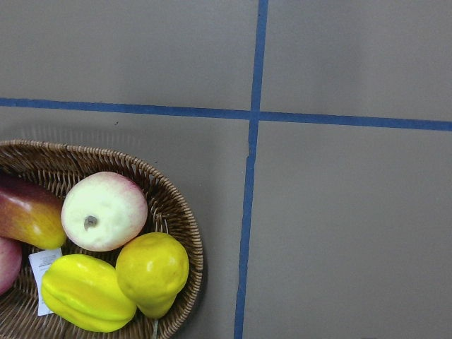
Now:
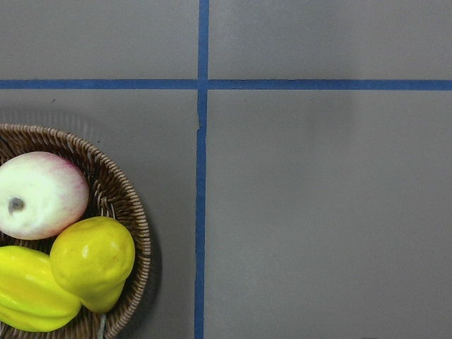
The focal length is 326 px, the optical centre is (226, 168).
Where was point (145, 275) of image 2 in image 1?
[197, 288]
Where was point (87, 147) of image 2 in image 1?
[152, 171]
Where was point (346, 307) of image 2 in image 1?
[375, 327]
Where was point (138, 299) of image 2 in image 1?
[189, 309]
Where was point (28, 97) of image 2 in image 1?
[94, 118]
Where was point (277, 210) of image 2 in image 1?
[317, 234]
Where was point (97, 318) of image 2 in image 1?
[148, 323]
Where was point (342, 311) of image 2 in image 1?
[371, 329]
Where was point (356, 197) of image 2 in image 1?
[391, 227]
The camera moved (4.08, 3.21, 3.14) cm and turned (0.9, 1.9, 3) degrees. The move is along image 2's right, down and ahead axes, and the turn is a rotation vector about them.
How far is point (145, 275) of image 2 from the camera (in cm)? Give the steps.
In image 1: (197, 288)
Lens distortion: small
With the camera's turn undone = (197, 288) rotated by (-0.9, -1.9, -3) degrees = (192, 296)
Parallax in x = 192 - 145 = 47 px
Pixels from centre = 192 - 226 = -34 px
Depth = (focal length * move right - pixels from centre * move ahead) / parallax = (326 * 4.08 - (-34) * 3.14) / 47 = (1330.08 - (-106.76)) / 47 = 1436.84 / 47 = 30.6 cm
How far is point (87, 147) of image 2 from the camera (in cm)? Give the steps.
In image 1: (152, 171)
Lens distortion: small
With the camera's turn undone = (152, 171) rotated by (-0.9, -1.9, -3) degrees = (141, 180)
Parallax in x = 141 - 87 = 54 px
Pixels from centre = 141 - 226 = -85 px
Depth = (focal length * move right - pixels from centre * move ahead) / parallax = (326 * 4.08 - (-85) * 3.14) / 54 = (1330.08 - (-266.9)) / 54 = 1596.98 / 54 = 29.6 cm
